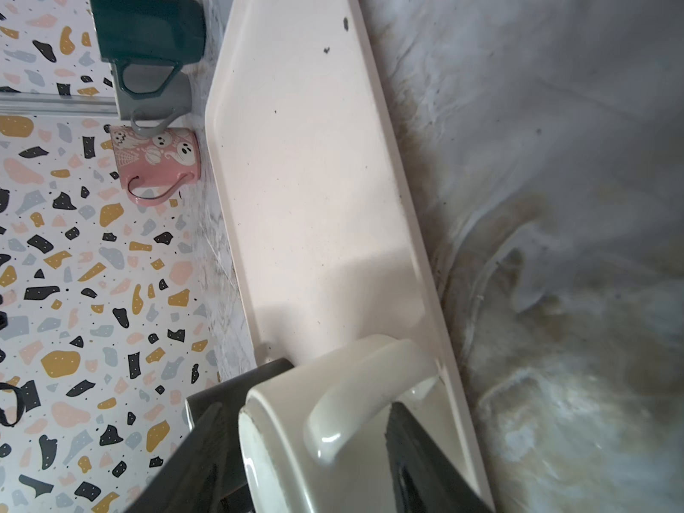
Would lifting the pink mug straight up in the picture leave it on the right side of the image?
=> no
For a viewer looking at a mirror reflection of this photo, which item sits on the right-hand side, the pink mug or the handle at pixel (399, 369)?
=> the pink mug
